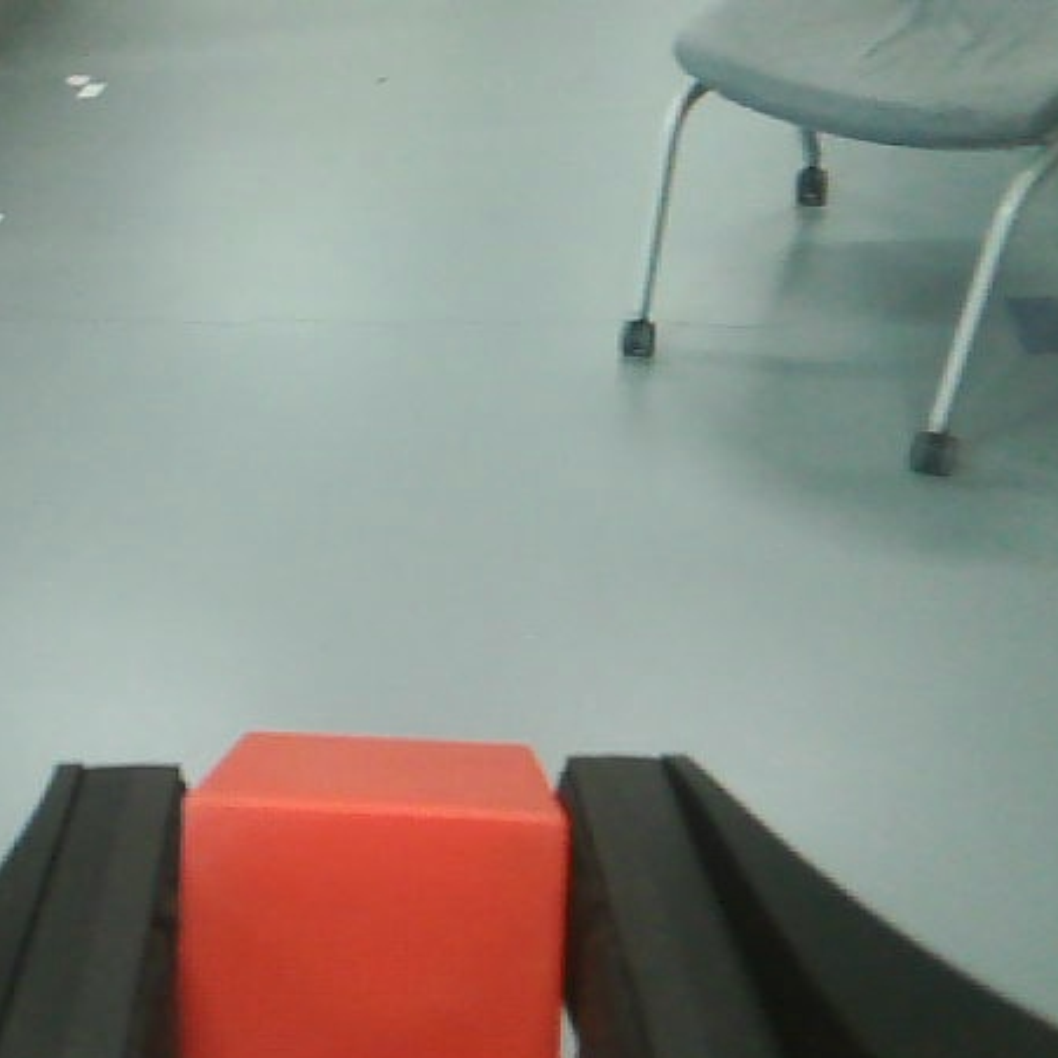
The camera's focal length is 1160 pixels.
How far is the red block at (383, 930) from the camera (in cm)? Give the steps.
Real span ≈ 2.8 cm
Edges: (181, 930), (561, 930)
Span in the image = 561 - 181 = 380 px
Depth = focal length · real span / span in the image = 1160 · 2.8 / 380 = 8.5 cm
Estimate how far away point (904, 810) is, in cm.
110.9
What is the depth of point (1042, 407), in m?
1.476
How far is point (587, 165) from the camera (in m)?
2.091
